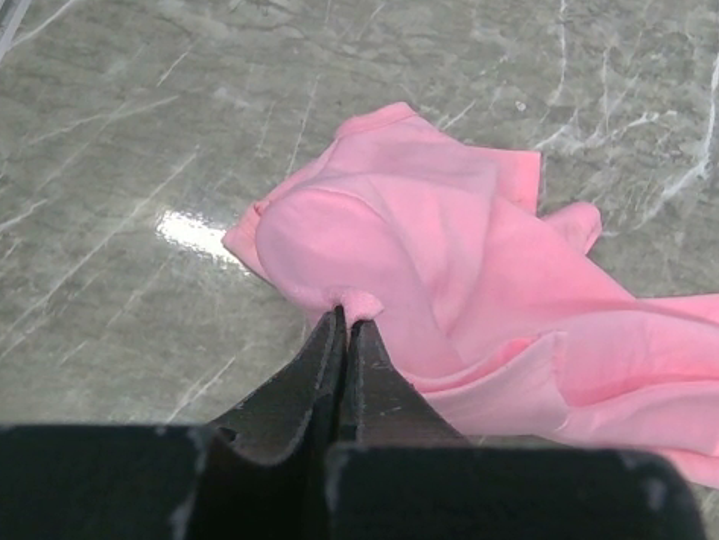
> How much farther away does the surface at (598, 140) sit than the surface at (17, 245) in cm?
6.1
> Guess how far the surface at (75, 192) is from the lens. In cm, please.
36.7
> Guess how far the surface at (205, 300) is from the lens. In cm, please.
37.0
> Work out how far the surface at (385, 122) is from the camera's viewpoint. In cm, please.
39.2
